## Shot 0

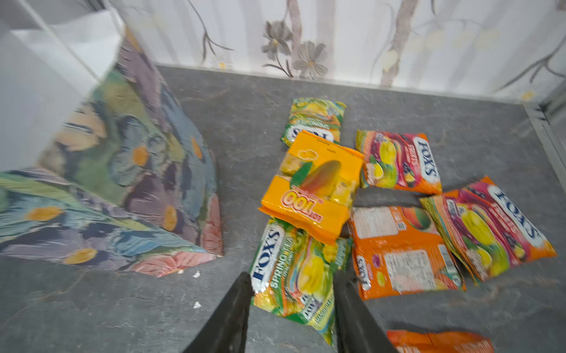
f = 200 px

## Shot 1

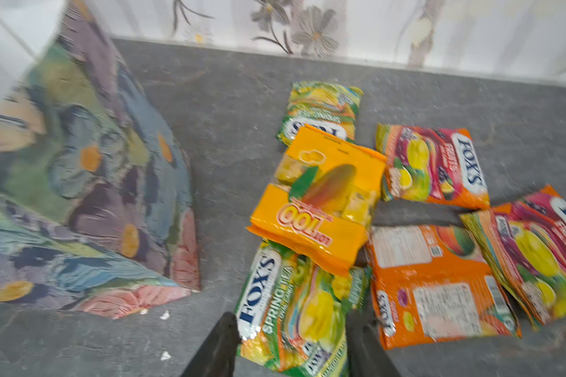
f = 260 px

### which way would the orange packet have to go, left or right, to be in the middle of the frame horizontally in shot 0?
Left

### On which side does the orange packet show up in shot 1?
Right

